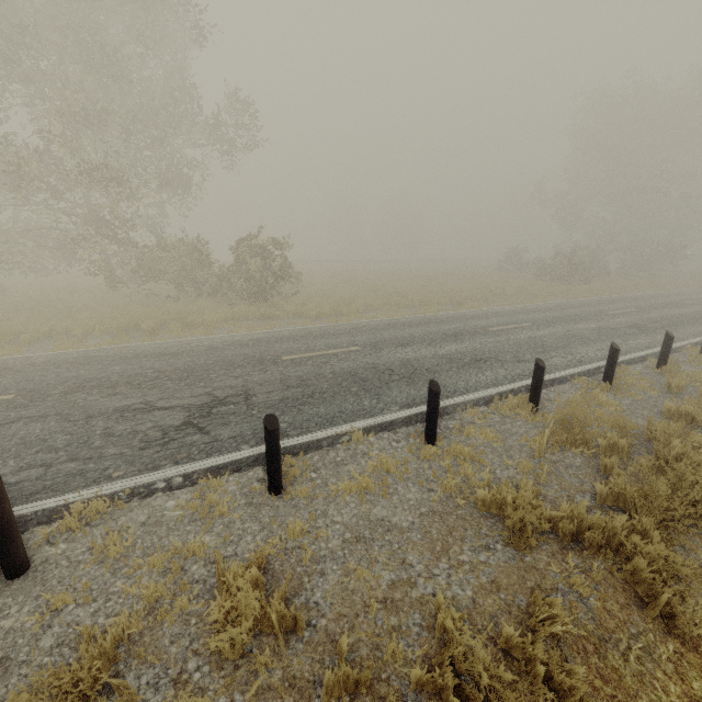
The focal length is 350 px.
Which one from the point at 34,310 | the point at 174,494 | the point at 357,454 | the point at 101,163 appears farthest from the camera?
the point at 34,310

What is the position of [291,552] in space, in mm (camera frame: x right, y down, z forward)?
(-626, 2108, 3676)

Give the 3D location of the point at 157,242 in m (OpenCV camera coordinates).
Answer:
(-8.94, -4.99, 16.20)

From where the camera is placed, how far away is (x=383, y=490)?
4473 millimetres

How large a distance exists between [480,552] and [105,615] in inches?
140

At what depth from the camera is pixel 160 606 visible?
312 cm

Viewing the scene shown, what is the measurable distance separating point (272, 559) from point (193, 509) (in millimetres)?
1233

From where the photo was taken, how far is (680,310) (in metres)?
16.3

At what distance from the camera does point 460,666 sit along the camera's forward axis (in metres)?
2.65

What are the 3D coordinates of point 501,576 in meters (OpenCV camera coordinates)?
(1.48, 2.21, 3.45)

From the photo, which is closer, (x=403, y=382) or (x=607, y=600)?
(x=607, y=600)

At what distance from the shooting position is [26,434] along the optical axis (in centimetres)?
534

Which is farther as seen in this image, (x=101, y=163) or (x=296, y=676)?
(x=101, y=163)

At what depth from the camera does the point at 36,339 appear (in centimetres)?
1116

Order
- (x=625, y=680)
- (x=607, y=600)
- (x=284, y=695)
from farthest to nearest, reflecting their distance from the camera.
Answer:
(x=607, y=600) → (x=625, y=680) → (x=284, y=695)

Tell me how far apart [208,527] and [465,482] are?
329 centimetres

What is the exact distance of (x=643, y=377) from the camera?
28.0ft

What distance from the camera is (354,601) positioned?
3180 millimetres

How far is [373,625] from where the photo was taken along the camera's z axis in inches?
117

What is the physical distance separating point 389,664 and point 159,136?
785 inches

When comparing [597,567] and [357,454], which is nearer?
[597,567]
